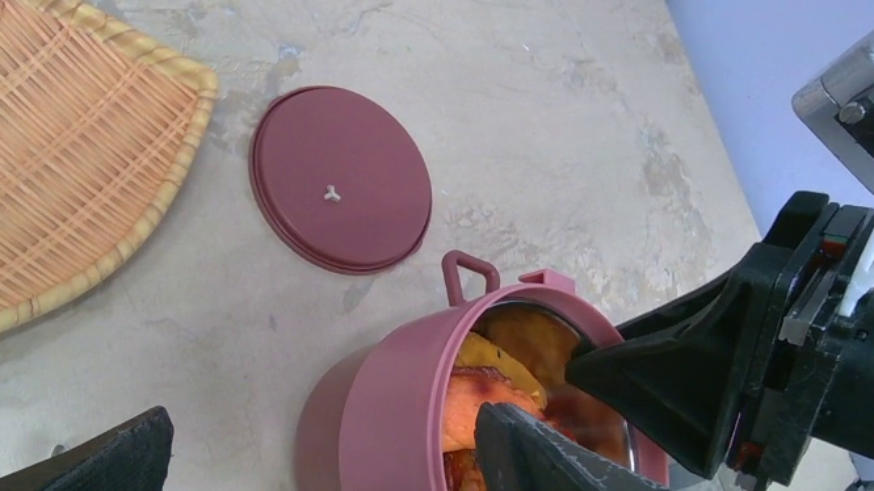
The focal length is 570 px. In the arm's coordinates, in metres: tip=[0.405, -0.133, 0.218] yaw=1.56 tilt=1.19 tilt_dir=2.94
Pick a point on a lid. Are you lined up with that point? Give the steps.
Lid: pixel (341, 189)
Where the gripper would land if it went straight down: (192, 457)
Offset right in the picture ≈ 0.081 m
Offset up in the picture ≈ 0.186 m
Picture right, in the arm's axes = (cos(yaw), sin(yaw)) = (cos(1.56), sin(1.56)) = (0.011, 1.000)
Picture up, in the arm's axes = (-sin(yaw), cos(yaw)) = (-1.000, 0.011)
Move = offset right · picture right + offset up · picture up = 0.081 · (0.011, 1.000) + 0.186 · (-1.000, 0.011) = (-0.185, 0.083) m
Target = tip + move = (0.405, -0.133) + (-0.185, 0.083) = (0.220, -0.050) m
Length of the move = √((-0.185)² + 0.083²) = 0.203 m
Lined up (within 0.02 m)? 0.203 ≥ 0.02, so no
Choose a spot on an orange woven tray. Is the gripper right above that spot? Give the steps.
Orange woven tray: pixel (5, 117)
Where the gripper would land if it went straight down: (192, 457)
Offset right in the picture ≈ -0.123 m
Offset up in the picture ≈ 0.175 m
Picture right, in the arm's axes = (cos(yaw), sin(yaw)) = (cos(1.56), sin(1.56)) = (0.011, 1.000)
Picture up, in the arm's axes = (-sin(yaw), cos(yaw)) = (-1.000, 0.011)
Move = offset right · picture right + offset up · picture up = -0.123 · (0.011, 1.000) + 0.175 · (-1.000, 0.011) = (-0.176, -0.121) m
Target = tip + move = (0.405, -0.133) + (-0.176, -0.121) = (0.229, -0.254) m
Length of the move = √((-0.176)² + (-0.121)²) = 0.214 m
Lined up (within 0.02 m)? 0.214 ≥ 0.02, so no
